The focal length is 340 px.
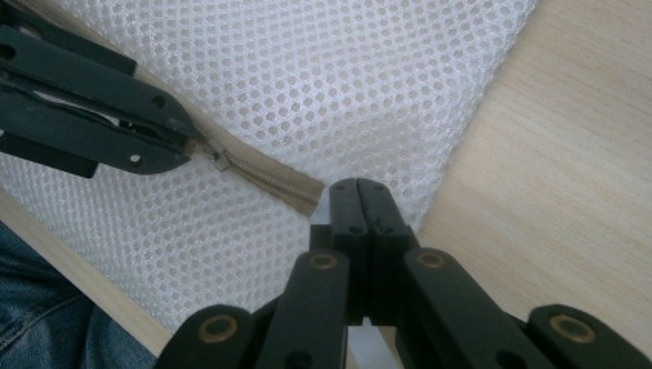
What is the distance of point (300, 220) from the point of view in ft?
0.38

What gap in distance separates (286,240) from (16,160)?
0.12 metres

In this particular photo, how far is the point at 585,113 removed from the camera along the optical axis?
0.10 meters

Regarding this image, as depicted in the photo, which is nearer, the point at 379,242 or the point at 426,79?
the point at 379,242

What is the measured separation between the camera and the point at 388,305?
0.233 ft

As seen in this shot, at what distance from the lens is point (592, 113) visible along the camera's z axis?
0.10 metres

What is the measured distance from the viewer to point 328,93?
0.371ft

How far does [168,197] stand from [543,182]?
12.8cm

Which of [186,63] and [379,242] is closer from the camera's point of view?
[379,242]

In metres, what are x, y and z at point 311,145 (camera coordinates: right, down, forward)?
(-0.005, -0.013, 0.114)

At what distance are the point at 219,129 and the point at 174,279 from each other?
0.189 feet

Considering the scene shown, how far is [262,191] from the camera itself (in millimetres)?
118

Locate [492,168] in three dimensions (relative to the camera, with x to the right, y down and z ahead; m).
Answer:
(0.053, -0.005, 0.106)

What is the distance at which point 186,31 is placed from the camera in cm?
12.3

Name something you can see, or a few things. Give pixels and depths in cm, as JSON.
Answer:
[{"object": "beige zipper", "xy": [269, 179], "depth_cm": 11.6}]

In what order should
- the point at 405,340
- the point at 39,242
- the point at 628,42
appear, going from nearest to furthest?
the point at 405,340, the point at 628,42, the point at 39,242

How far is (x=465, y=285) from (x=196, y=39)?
12.0cm

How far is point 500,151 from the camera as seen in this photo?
0.345 feet
